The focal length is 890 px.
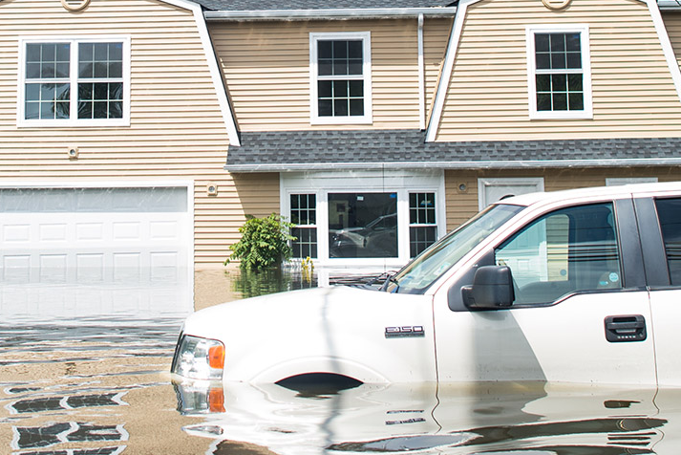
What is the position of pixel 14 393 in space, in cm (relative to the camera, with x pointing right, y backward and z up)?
(-229, -651, -117)

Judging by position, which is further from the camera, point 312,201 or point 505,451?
point 312,201

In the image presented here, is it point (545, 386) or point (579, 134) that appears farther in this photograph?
point (579, 134)

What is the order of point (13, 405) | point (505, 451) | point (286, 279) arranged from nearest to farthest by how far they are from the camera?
point (505, 451) → point (13, 405) → point (286, 279)

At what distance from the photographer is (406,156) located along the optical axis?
18684 millimetres

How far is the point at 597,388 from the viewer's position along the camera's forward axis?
493 centimetres

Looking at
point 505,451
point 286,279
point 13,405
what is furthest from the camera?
point 286,279

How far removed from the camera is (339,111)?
19932 mm

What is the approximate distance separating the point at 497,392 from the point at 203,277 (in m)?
13.3

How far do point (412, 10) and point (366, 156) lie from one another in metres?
3.49

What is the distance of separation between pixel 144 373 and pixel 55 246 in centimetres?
1303

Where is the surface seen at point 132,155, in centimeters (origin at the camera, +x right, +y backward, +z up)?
(-442, -1957, 153)

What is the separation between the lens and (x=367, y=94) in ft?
65.1

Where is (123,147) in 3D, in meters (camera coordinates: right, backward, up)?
(-4.60, -19.59, 1.70)

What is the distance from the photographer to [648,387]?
491 centimetres

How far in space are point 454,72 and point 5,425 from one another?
590 inches

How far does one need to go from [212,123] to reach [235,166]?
143 cm

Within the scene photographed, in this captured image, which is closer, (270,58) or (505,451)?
(505,451)

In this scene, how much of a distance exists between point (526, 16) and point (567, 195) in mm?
14910

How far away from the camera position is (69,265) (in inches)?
758

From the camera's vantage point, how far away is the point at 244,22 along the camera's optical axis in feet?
66.1

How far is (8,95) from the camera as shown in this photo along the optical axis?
19.9 m

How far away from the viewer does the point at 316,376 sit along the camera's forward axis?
503cm
